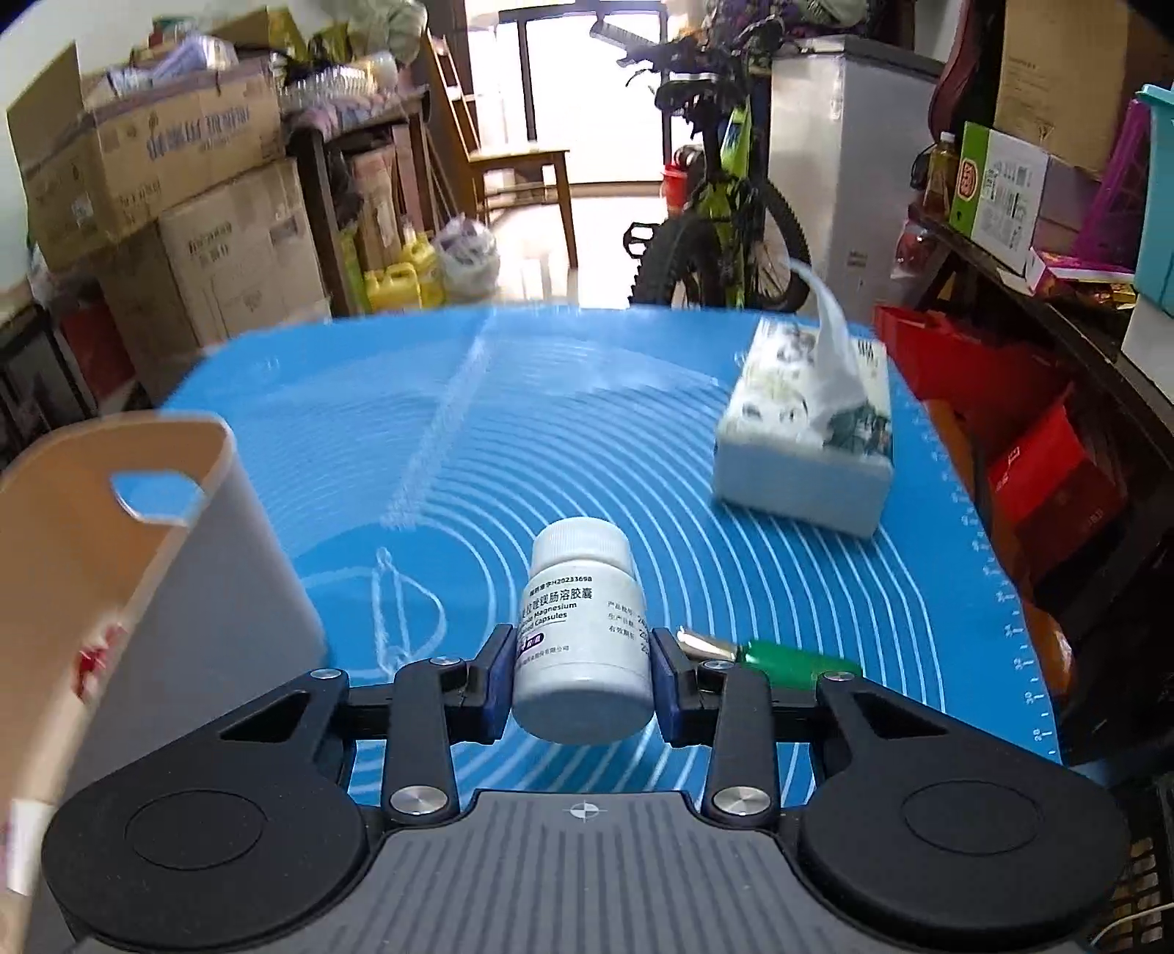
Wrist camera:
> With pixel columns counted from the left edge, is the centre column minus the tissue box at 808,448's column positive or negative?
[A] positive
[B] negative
B
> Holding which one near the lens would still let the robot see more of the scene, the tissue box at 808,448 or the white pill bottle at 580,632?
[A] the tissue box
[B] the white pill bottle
B
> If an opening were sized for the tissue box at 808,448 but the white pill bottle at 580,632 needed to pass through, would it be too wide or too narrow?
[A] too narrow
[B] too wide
B
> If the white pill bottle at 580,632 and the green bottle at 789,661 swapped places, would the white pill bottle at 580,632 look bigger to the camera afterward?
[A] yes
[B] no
B
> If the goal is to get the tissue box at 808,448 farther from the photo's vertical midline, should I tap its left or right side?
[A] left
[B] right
A
